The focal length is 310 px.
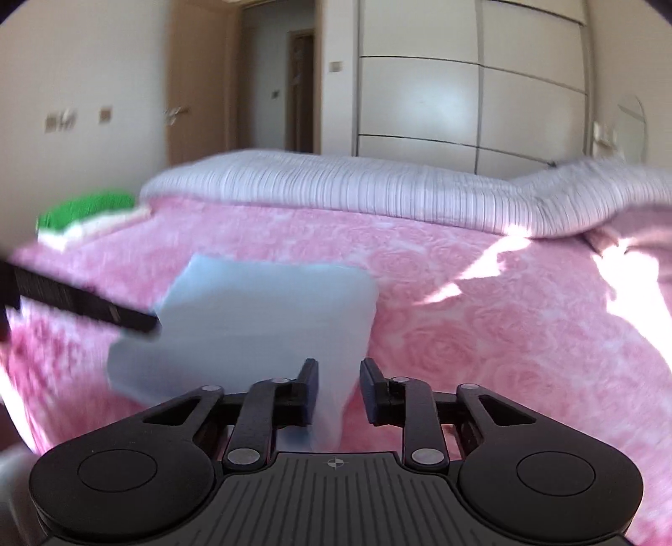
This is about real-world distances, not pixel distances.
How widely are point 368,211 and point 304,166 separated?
262 mm

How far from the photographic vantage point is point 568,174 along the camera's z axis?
2.271ft

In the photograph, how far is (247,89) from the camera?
114.80 inches

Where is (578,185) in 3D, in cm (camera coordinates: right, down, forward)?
(64.3, -28.7, 61.0)

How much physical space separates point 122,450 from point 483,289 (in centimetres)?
44.2

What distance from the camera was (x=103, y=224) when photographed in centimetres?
64.9

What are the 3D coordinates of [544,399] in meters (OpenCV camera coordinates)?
(0.172, 0.088, 0.207)

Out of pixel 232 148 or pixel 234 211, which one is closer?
pixel 234 211

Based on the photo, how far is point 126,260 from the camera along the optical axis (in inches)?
18.64

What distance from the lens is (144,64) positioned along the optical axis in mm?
1305

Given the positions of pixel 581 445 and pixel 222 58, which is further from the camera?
pixel 222 58

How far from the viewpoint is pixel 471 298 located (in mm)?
380

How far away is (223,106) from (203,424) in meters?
2.601

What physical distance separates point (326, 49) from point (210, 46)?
884 millimetres

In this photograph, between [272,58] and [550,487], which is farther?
[272,58]

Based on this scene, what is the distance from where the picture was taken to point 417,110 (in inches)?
72.77

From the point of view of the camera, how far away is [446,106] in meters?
1.773

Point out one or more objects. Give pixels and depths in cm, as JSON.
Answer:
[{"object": "striped grey quilt", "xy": [336, 189], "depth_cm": 82.2}, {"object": "wardrobe doors", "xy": [462, 93], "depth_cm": 169.3}]
